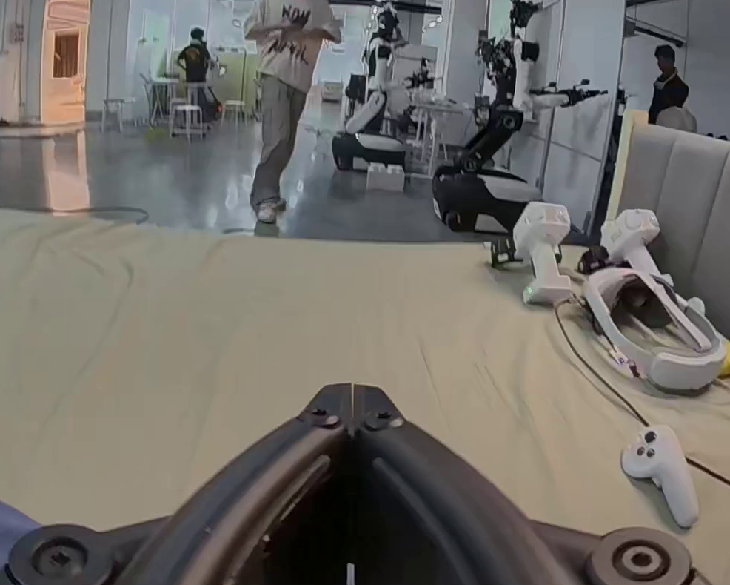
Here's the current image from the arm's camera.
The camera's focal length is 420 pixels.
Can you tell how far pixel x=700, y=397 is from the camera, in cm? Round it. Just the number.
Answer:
50
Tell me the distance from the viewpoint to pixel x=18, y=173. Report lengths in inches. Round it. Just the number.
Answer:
114
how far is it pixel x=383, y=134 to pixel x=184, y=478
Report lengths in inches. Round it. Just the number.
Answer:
155
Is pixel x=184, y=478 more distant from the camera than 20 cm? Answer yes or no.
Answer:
yes
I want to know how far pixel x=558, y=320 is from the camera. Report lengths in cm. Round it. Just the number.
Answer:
70
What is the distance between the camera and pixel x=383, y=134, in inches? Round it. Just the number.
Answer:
153
